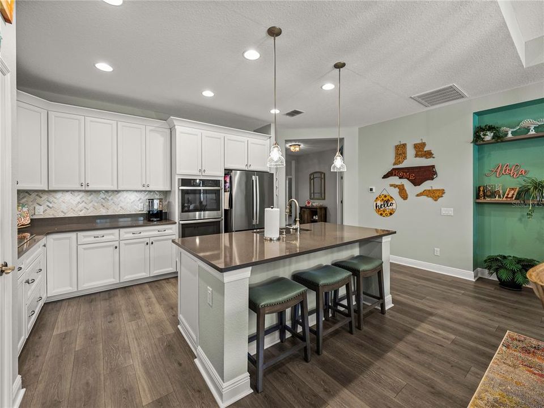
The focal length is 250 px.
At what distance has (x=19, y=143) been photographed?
2.94 m

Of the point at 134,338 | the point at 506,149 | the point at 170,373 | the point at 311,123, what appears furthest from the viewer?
the point at 311,123

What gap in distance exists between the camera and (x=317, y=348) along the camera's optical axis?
6.95 ft

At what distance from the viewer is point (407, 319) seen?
8.78 ft

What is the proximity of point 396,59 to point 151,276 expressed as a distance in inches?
167

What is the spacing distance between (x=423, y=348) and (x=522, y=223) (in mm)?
2838

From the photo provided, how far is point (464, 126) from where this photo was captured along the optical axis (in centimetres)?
387

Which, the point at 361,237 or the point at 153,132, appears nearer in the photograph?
the point at 361,237

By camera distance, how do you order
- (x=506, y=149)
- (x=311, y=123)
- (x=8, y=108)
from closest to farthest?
(x=8, y=108)
(x=506, y=149)
(x=311, y=123)

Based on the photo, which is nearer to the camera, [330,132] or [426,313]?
[426,313]

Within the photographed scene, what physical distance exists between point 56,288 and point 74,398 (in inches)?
76.9

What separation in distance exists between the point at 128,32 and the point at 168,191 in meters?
2.51

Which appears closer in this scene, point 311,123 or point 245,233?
point 245,233

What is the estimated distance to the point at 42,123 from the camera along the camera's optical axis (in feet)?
10.3

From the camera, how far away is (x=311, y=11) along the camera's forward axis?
6.40ft

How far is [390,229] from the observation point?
4.94 meters

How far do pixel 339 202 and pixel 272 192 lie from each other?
158 centimetres

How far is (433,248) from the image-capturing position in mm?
4262

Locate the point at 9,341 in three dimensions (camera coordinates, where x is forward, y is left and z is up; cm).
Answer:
(152, 161, -85)

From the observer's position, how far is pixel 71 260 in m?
3.14

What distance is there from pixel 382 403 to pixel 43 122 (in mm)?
4595

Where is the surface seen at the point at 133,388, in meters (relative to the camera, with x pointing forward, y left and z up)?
(1.74, 0.98, -1.30)

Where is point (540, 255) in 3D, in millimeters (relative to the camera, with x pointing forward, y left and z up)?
(3426, -3715, -718)
